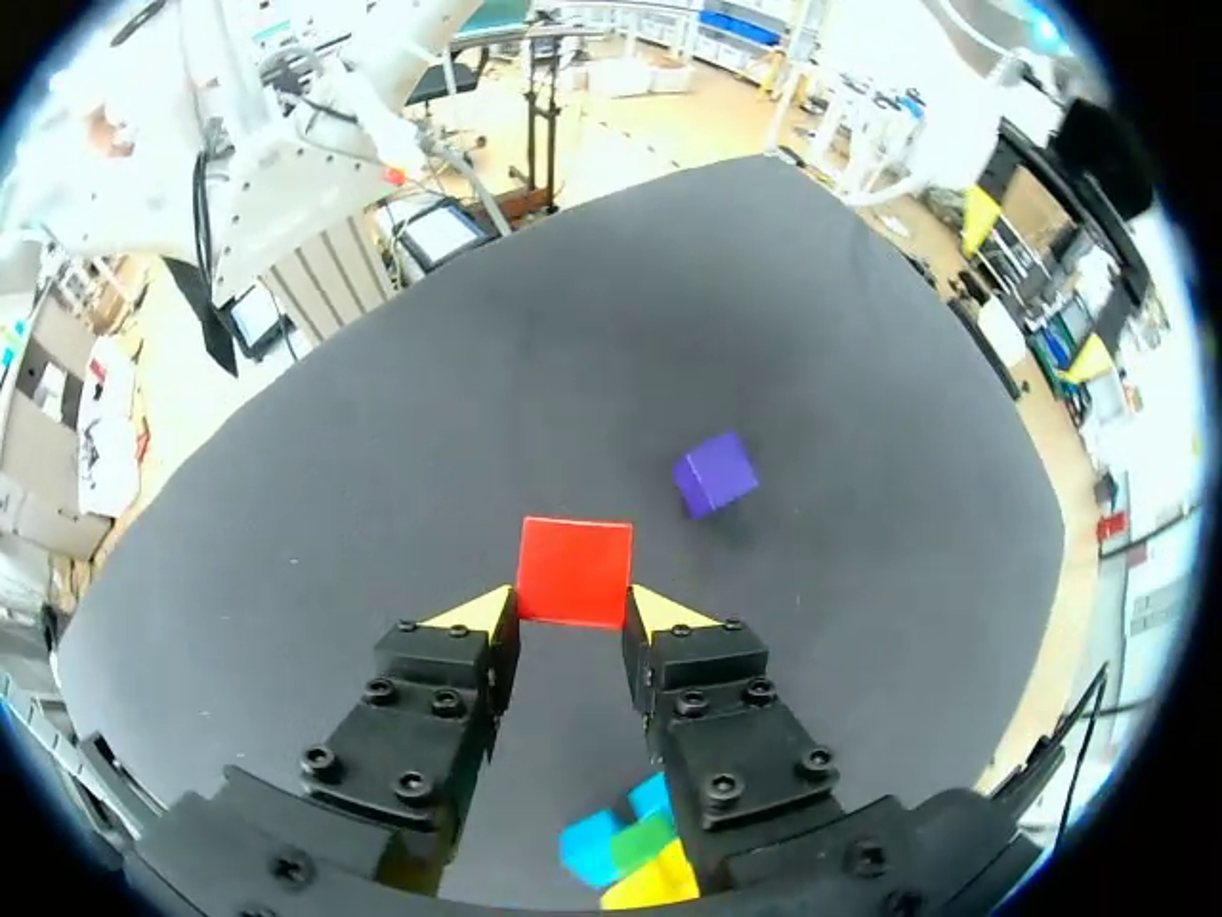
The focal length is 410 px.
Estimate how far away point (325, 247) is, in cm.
40.0
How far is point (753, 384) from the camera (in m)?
0.239
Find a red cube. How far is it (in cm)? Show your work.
Pixel: (573, 568)
Endpoints: (517, 567), (629, 577)
Size in the image = √((629 − 517)² + (577 − 567)²) = 112 px
True size ≈ 3.3 cm
Distance from the camera = focal length × true size / size in the image = 410 × 3.3 / 112 = 12.1 cm
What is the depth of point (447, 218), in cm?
83.6
